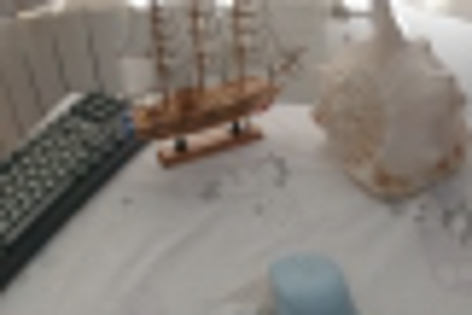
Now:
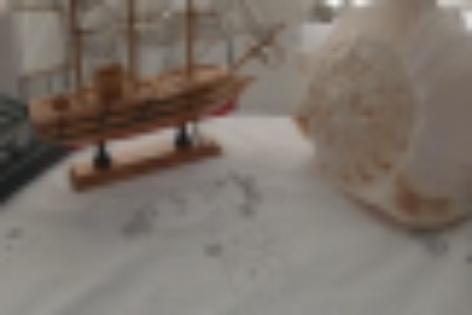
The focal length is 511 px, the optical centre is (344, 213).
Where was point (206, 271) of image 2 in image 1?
[255, 222]
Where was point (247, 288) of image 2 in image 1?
[279, 235]
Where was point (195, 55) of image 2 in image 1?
[244, 75]
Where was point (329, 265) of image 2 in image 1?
[328, 220]
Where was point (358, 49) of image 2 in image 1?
[352, 77]
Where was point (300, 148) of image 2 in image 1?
[316, 136]
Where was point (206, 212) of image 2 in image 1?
[254, 184]
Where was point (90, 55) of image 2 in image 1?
[173, 82]
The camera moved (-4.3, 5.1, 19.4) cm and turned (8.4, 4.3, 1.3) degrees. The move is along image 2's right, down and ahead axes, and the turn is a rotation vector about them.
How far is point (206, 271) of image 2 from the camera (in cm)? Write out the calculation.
In image 1: (255, 222)
Lens distortion: small
Corrected for the turn = (255, 222) rotated by (-8.4, -4.3, -1.3) degrees = (214, 301)
Shift in y = 301 - 271 = 30 px
Pixels from centre = 301 - 213 = 88 px
Depth = (focal length · move down - pixels from centre · move ahead) / shift = (511 · 5.1 - 88 · 19.4) / 30 = (2606.1 - 1707.2) / 30 = 898.9 / 30 = 30.0 cm
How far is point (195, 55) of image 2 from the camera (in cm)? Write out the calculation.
In image 1: (244, 75)
Lens distortion: too large to triangulate
Estimated depth ≈ 37.7 cm
